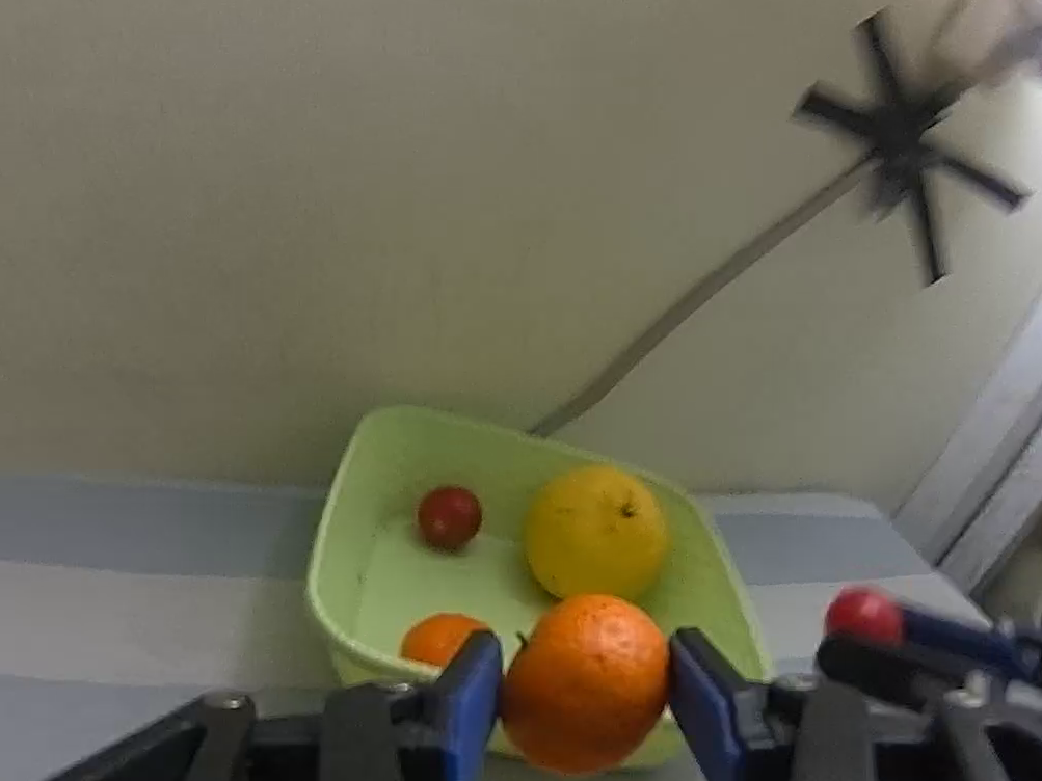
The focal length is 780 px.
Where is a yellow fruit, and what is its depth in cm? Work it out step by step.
Position in the image: (593, 535)
Edge pixels: (524, 531), (667, 531)
Apparent span = 667 - 524 = 143 px
Real span ~ 6.4 cm
Distance = focal length * real span / apparent span = 780 * 6.4 / 143 = 34.9 cm
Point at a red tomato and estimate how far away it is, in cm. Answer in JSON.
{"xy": [865, 615], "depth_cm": 21.1}
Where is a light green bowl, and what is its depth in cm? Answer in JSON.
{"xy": [374, 577], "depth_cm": 33.0}
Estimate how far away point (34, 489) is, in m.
0.279
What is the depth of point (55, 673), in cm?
21.6
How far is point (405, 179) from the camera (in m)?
0.296
